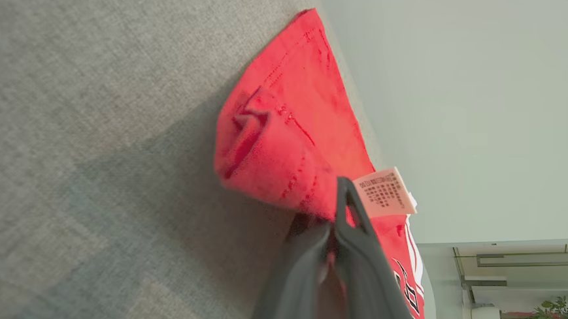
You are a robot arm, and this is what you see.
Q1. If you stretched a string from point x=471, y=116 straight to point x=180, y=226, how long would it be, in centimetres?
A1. Approx. 66.8 centimetres

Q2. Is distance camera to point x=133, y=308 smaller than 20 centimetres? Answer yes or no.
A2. Yes

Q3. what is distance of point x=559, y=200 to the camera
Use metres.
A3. Approx. 0.663 metres

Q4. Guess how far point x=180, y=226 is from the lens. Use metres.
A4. Approx. 0.135 metres

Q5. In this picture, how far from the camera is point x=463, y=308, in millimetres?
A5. Approx. 3546 millimetres

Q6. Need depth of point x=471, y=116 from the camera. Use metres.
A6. Approx. 0.628 metres

